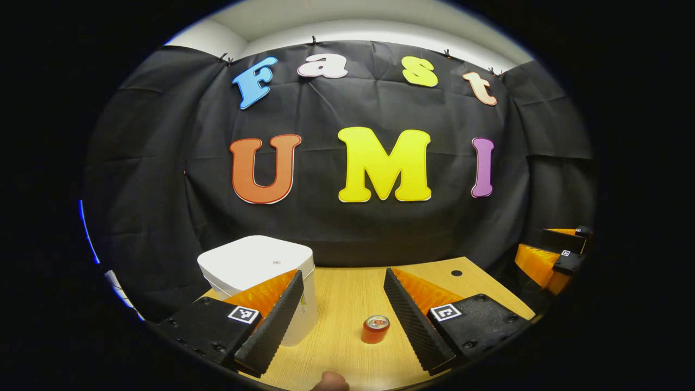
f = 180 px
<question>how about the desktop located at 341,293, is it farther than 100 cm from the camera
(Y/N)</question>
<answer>N</answer>
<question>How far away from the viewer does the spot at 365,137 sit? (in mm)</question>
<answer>591 mm</answer>
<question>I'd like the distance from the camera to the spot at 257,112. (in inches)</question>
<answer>23.3 in</answer>
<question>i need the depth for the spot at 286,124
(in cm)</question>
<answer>60.0 cm</answer>
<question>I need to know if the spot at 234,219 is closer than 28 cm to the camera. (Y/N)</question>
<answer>N</answer>
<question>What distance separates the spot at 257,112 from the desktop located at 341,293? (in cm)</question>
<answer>88.4 cm</answer>
